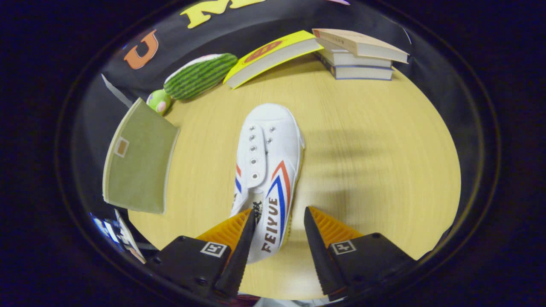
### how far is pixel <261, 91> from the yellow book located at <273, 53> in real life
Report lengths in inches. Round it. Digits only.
5

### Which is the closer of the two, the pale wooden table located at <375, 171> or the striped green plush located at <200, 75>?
pale wooden table

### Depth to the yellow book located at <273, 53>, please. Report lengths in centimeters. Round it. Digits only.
22

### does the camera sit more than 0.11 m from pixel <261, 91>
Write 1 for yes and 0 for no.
1

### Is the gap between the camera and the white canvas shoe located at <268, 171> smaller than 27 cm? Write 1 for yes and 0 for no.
1

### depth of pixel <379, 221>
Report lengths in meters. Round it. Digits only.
0.12

